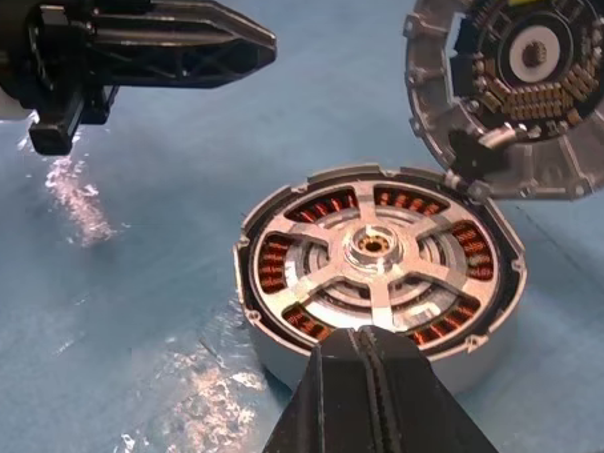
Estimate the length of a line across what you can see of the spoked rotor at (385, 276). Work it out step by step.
True size ≈ 9.3 cm
Edge pixels: (235, 273), (526, 280)
Size in the image = √((526 - 235)² + (280 - 273)²) = 291 px
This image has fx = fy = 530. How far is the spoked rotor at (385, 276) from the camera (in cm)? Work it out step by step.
Depth = focal length × true size / size in the image = 530 × 9.3 / 291 = 16.9 cm
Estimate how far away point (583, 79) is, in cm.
15.5
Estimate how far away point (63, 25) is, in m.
0.199
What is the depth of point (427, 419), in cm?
7.0
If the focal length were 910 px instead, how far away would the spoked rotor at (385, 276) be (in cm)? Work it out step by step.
Depth = focal length × true size / size in the image = 910 × 9.3 / 291 = 29.1 cm
